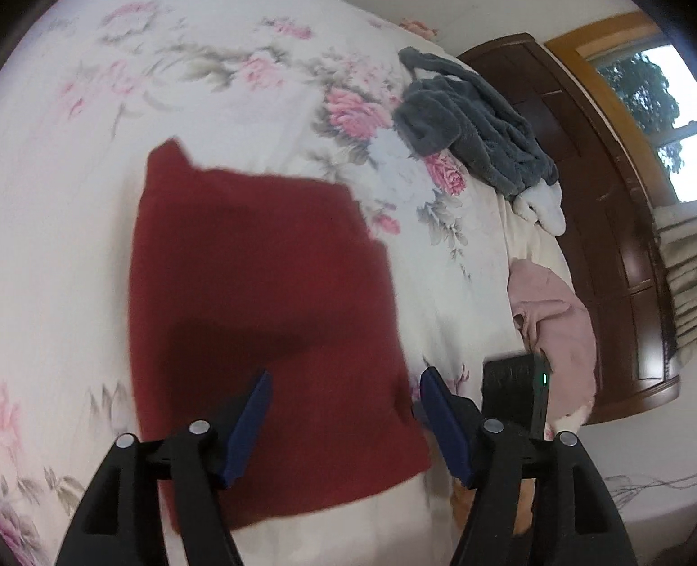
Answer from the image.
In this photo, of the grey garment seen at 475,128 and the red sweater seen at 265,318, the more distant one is the grey garment.
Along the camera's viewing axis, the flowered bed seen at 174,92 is 24.4 cm out.
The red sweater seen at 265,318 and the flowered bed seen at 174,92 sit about 32.5 cm from each other.
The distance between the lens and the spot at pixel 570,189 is 75.3 cm.
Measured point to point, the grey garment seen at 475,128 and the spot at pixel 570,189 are 57.9 cm apart.
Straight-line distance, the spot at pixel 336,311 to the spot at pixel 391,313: 7.3 cm.
